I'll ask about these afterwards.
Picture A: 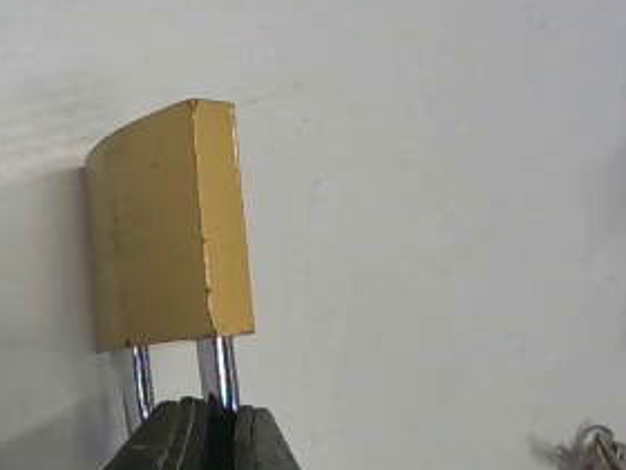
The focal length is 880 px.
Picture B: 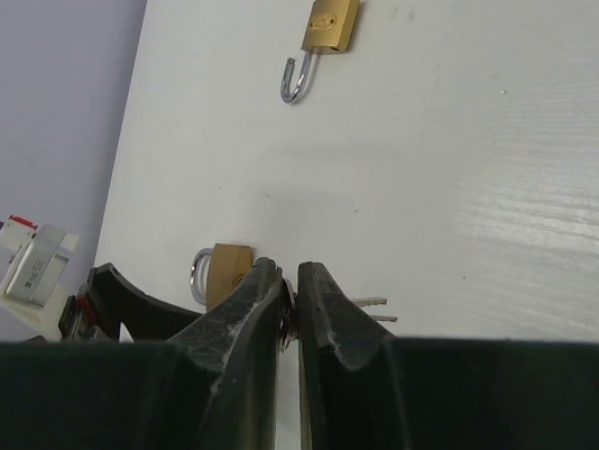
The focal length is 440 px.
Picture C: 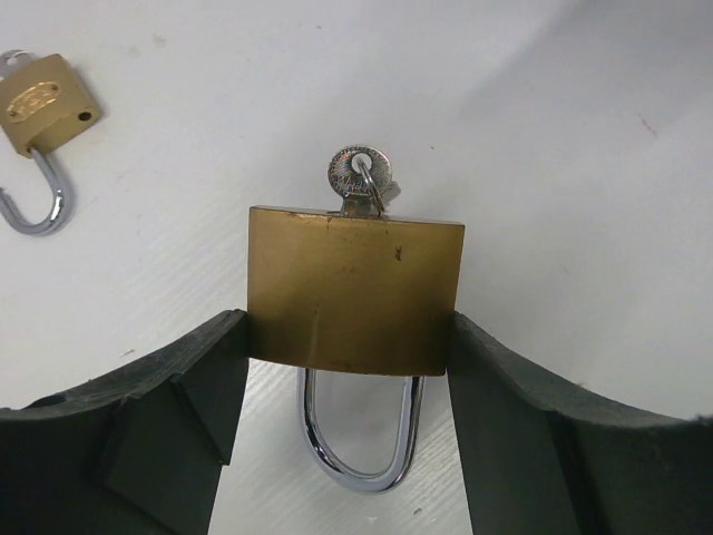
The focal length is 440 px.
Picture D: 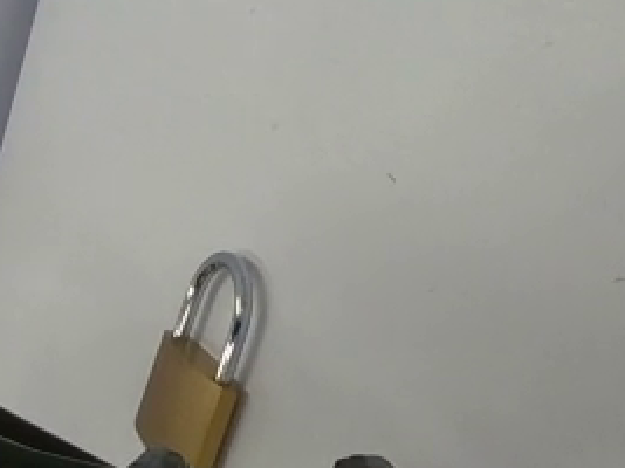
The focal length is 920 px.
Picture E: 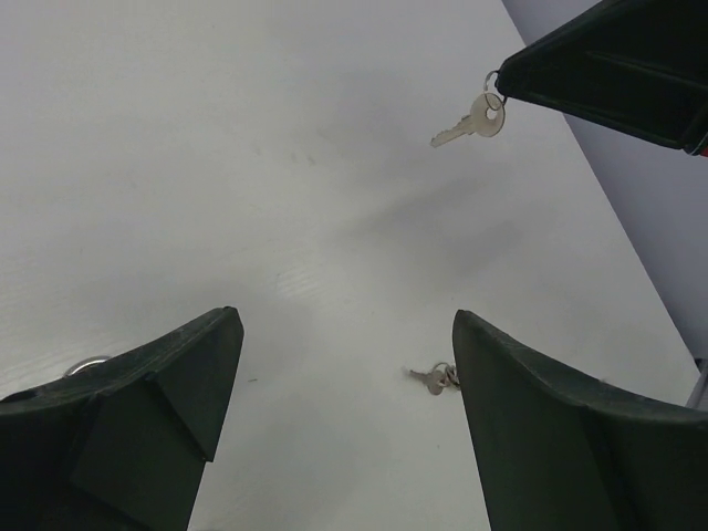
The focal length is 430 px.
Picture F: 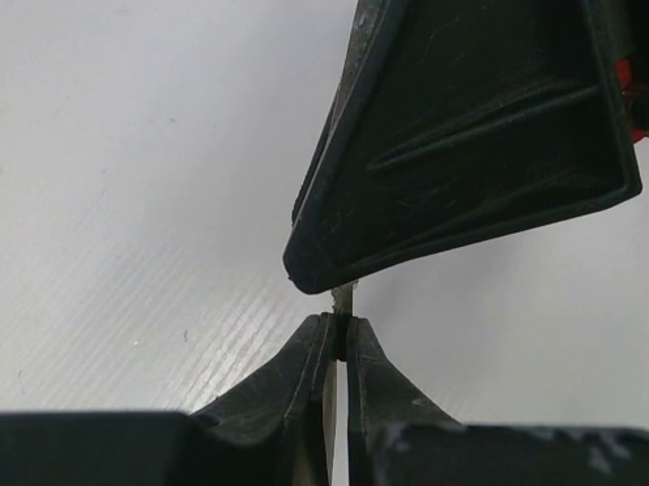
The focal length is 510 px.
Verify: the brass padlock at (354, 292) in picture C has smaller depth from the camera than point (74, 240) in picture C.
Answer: Yes.
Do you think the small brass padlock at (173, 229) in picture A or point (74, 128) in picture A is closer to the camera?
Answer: Should be the small brass padlock at (173, 229) in picture A.
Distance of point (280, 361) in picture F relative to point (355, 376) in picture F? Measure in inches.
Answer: I'd say 0.7 inches.
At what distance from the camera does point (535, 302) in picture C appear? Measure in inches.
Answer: Maybe 8.8 inches.
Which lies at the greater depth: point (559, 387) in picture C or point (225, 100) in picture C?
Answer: The more distant is point (225, 100) in picture C.
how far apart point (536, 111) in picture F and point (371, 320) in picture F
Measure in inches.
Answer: It comes to 6.9 inches.
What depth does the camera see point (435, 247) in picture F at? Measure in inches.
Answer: 4.6 inches from the camera.
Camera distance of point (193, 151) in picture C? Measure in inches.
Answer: About 9.6 inches.
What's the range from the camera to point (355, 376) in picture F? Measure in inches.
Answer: Its depth is about 3.7 inches.
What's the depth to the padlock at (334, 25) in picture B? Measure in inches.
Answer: Close to 12.7 inches.
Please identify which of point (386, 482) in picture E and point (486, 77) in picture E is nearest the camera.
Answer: point (386, 482) in picture E
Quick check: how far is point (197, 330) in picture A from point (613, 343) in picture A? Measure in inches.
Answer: Around 9.5 inches.
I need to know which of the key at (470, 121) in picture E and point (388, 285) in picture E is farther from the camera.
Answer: Point (388, 285) in picture E is further away.
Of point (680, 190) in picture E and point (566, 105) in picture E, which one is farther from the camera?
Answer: Looks like point (680, 190) in picture E.
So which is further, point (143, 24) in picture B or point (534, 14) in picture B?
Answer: point (143, 24) in picture B
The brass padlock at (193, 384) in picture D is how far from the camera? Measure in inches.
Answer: Around 15.8 inches.
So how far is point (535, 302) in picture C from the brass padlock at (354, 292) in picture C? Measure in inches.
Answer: About 5.2 inches apart.
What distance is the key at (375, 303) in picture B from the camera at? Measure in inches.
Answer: The camera is 10.7 inches from the key at (375, 303) in picture B.
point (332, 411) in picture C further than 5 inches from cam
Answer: Yes.
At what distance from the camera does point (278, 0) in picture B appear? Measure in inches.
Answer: Point (278, 0) in picture B sits about 16.4 inches away.
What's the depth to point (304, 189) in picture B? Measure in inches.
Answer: Roughly 13.5 inches from the viewpoint.
